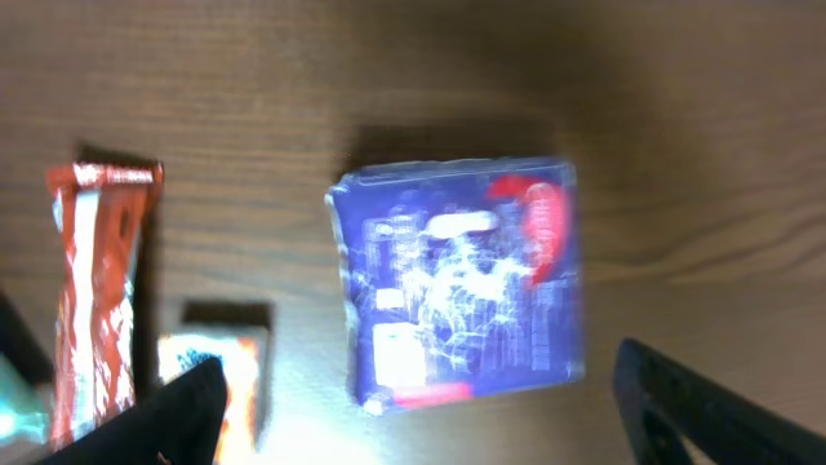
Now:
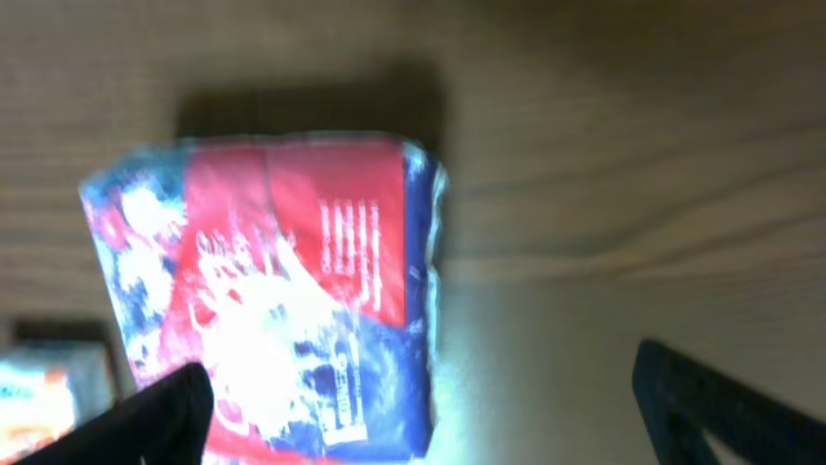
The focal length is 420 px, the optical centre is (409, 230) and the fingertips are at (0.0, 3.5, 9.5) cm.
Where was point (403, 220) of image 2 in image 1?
[564, 216]
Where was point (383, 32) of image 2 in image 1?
[499, 98]
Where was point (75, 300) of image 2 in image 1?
[247, 286]
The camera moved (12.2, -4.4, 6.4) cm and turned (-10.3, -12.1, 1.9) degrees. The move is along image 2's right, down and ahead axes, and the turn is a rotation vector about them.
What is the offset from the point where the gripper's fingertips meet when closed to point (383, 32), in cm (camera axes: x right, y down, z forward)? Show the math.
Same point in image 1: (499, 98)
Lens distortion: small
Corrected for the turn = (499, 98) rotated by (10.3, 12.1, -1.9) degrees = (603, -10)
Parallax in x = 603 - 383 = 220 px
Pixels from centre = 603 - 409 = 194 px
Depth = (focal length * move right - pixels from centre * move ahead) / parallax = (420 * 12.2 - 194 * 6.4) / 220 = (5124 - 1241.6) / 220 = 3882.4 / 220 = 17.6 cm
Right of the camera = (x - centre x) * depth / focal length = (383 - 409) * 17.6 / 420 = -1.1 cm
Down from the camera = (y - centre y) * depth / focal length = (32 - 230) * 17.6 / 420 = -8.3 cm
From the fingertips = (right, down, depth) - fingertips = (-1.1, -8.3, 17.6) - (0.0, 3.5, 9.5) = (-1.1, -11.8, 8.1) cm
Between the fingers? no
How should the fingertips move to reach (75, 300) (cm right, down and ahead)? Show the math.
Same point in image 1: (247, 286)
Lens distortion: small
Corrected for the turn = (247, 286) rotated by (10.3, 12.1, -1.9) degrees = (344, 212)
Parallax in x = 344 - 75 = 269 px
Pixels from centre = 344 - 409 = -65 px
Depth = (focal length * move right - pixels from centre * move ahead) / parallax = (420 * 12.2 - (-65) * 6.4) / 269 = (5124 - (-416)) / 269 = 5540 / 269 = 20.6 cm
Right of the camera ~ -16.6 cm
Down from the camera ~ 3.4 cm
From the fingertips = (right, down, depth) - fingertips = (-16.6, 3.4, 20.6) - (0.0, 3.5, 9.5) = (-16.6, -0.1, 11.1) cm
Between the fingers? no
